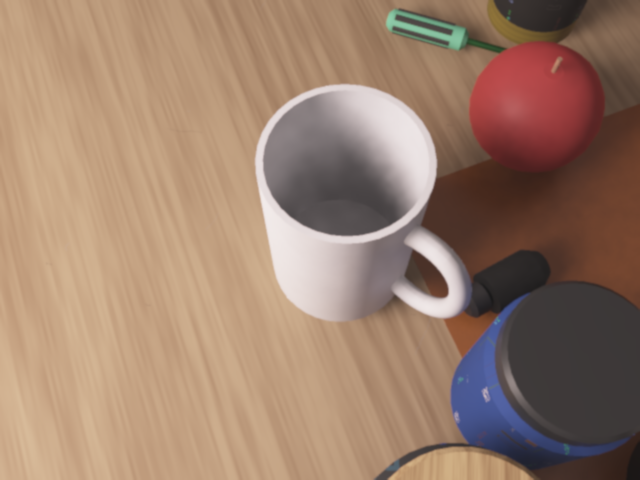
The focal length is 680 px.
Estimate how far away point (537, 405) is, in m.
0.253
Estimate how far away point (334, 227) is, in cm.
39.2
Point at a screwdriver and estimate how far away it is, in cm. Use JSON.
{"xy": [434, 31], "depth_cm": 43.4}
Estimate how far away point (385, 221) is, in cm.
39.3
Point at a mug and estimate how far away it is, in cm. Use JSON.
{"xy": [347, 190], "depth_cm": 38.7}
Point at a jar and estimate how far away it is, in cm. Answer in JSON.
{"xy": [553, 376], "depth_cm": 25.7}
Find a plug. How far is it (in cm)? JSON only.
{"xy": [507, 282], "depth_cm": 35.7}
